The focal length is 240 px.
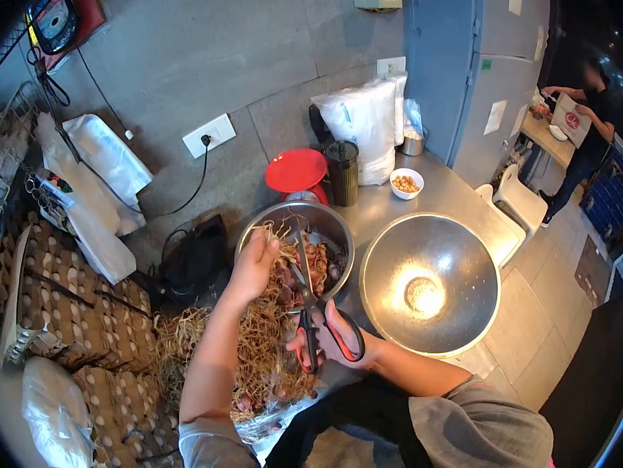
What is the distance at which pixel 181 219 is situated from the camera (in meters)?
0.66

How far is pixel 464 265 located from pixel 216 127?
2.353 ft

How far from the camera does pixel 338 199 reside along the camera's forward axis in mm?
728

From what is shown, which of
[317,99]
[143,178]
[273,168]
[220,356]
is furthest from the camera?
[273,168]

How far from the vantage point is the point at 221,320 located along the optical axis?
11.62 inches

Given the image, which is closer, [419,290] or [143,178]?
[143,178]

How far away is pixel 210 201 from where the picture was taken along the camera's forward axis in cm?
68.1

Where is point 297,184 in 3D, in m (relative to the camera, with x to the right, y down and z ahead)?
(-0.038, -0.140, 0.672)

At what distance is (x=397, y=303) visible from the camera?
1.827 ft

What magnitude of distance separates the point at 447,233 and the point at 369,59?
21.35 inches

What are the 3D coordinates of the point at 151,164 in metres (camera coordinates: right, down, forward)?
(-0.396, -0.174, 0.477)

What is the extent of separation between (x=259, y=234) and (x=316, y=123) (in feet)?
1.40

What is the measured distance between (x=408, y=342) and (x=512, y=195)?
1426 mm

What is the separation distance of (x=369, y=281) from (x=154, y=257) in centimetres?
67.1

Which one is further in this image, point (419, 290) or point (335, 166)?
point (335, 166)

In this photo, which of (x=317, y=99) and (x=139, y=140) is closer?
(x=139, y=140)

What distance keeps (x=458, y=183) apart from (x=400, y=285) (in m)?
0.47

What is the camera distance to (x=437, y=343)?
44.0 cm

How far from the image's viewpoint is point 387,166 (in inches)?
28.04

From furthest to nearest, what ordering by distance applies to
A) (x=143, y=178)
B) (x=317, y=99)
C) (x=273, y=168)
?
(x=273, y=168) → (x=317, y=99) → (x=143, y=178)

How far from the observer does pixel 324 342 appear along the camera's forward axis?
1.163 feet

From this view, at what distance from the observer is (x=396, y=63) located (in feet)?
1.94

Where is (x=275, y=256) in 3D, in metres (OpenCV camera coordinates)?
(-0.056, 0.036, 0.372)
